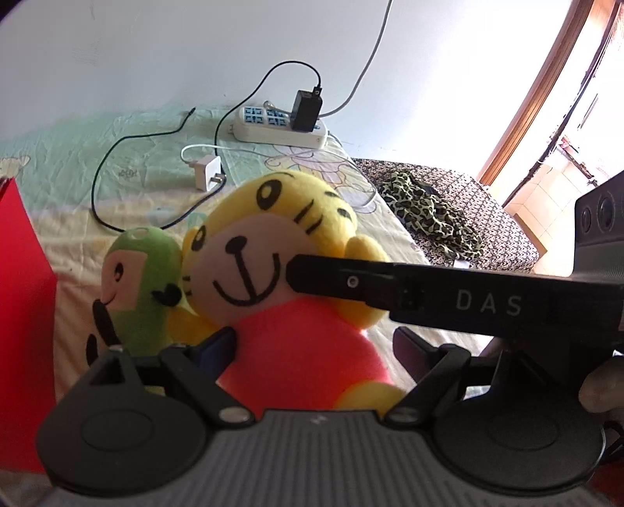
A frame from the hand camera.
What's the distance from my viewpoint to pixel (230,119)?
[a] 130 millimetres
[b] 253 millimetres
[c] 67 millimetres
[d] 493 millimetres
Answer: d
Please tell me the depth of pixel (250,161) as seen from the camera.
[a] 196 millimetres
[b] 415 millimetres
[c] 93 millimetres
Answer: b
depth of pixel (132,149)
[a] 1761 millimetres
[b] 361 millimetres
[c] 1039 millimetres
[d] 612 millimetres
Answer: b
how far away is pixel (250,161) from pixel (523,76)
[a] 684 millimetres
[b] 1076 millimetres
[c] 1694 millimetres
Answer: b
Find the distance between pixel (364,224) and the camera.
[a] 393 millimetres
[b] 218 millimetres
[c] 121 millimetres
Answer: a
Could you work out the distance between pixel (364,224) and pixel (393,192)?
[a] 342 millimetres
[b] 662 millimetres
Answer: a
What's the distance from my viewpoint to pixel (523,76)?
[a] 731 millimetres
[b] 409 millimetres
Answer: a
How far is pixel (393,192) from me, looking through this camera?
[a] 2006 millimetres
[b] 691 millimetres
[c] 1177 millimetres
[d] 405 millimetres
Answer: b
